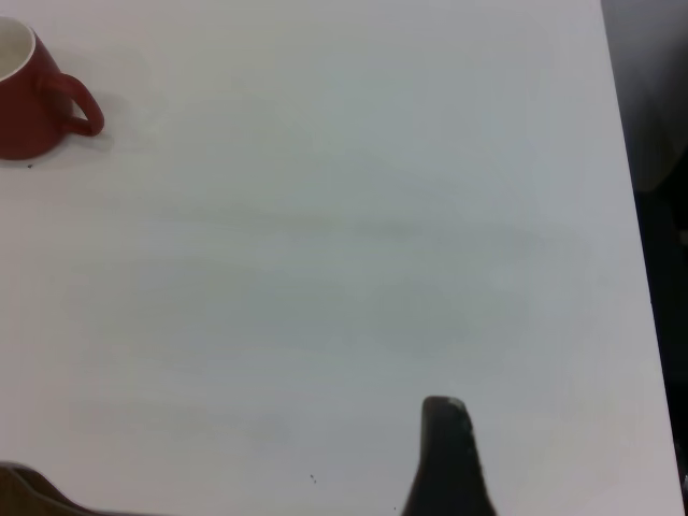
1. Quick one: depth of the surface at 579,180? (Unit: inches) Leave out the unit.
22.5
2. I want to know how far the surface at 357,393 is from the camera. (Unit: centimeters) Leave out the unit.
47.3
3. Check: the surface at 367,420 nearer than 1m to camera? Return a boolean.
true
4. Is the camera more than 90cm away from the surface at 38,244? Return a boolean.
false
